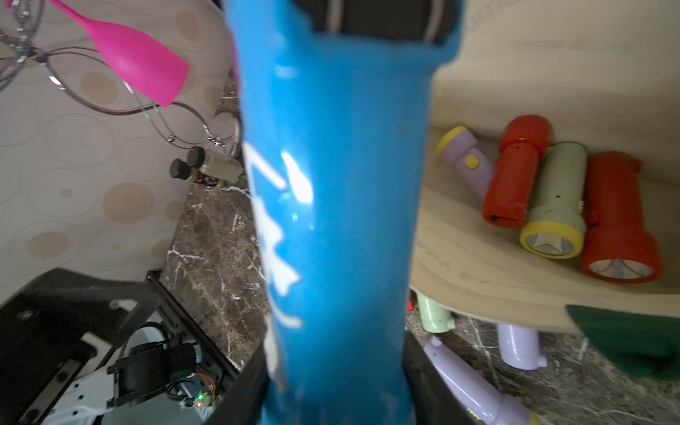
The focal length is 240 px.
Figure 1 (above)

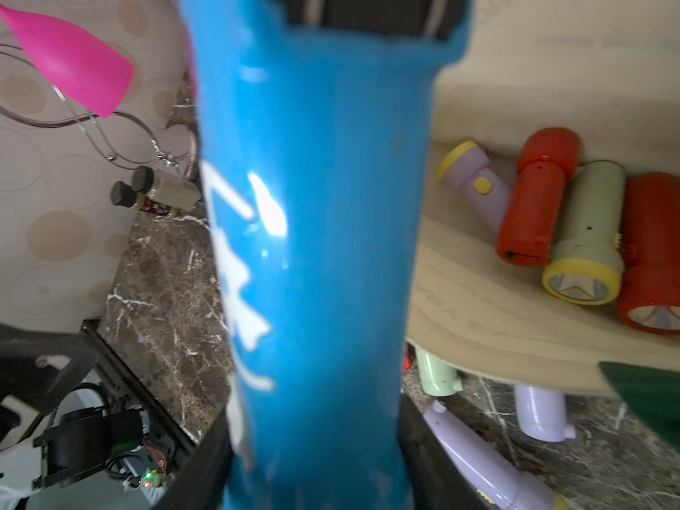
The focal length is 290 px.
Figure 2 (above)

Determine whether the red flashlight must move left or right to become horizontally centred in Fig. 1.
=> left
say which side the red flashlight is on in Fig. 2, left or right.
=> right
